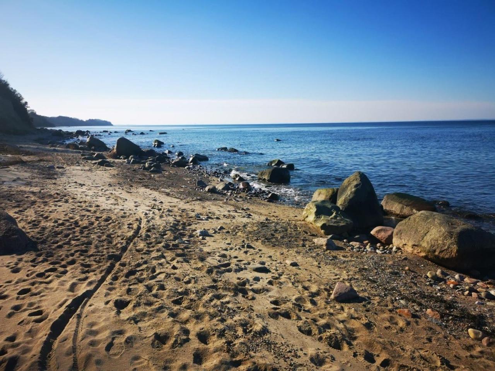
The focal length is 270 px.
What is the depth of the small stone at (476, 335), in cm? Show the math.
Opposite edges: (467, 331), (484, 336)
Physical span: about 27.1 cm
Span in the image = sqrt((484 - 467)^2 + (336 - 331)^2) = 18 px
Depth = focal length * physical span / span in the image = 270 * 27.1 / 18 = 406.5 cm
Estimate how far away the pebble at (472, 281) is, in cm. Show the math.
Opposite edges: (464, 278), (479, 281)
Physical span: about 32.8 cm
Span in the image = sqrt((479 - 464)^2 + (281 - 278)^2) = 15 px
Depth = focal length * physical span / span in the image = 270 * 32.8 / 15 = 590.4 cm
